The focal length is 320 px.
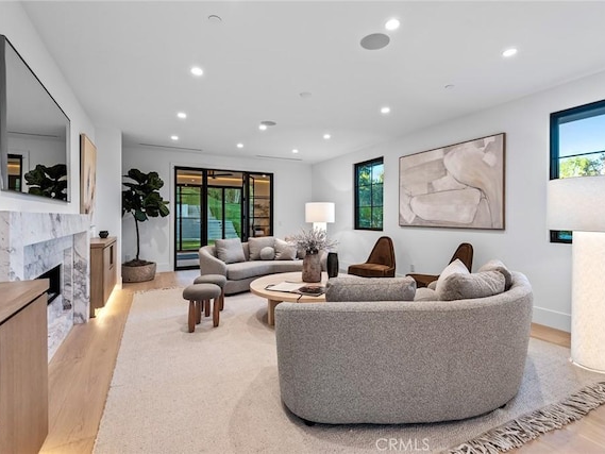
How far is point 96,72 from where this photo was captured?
130 inches

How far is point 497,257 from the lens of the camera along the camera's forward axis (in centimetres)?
400

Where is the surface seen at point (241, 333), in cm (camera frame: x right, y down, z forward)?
(-60, 107, 324)

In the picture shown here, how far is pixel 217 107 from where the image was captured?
427 cm

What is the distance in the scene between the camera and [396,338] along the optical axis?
1666mm

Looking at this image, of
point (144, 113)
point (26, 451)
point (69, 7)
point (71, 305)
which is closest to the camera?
point (26, 451)

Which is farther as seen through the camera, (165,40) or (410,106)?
(410,106)

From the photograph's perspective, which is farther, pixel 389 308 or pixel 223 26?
pixel 223 26

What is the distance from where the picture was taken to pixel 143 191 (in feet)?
19.7

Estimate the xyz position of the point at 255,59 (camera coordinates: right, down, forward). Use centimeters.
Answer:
(-42, -153, 295)

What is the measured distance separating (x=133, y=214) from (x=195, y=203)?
4.64 feet

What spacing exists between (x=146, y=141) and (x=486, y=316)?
6351 mm

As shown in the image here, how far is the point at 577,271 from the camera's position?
8.33ft

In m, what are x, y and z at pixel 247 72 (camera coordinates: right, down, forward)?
(-0.55, -1.54, 3.23)

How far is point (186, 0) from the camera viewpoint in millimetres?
2178

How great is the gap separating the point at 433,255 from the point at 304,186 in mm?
4282

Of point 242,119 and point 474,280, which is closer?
point 474,280

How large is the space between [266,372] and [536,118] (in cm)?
388

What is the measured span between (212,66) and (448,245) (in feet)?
12.5

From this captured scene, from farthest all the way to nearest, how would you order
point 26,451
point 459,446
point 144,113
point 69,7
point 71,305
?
point 144,113 > point 71,305 > point 69,7 > point 459,446 > point 26,451

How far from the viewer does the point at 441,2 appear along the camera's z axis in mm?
2130

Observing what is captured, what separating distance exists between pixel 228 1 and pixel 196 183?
5.58m

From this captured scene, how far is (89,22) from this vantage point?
2464 millimetres
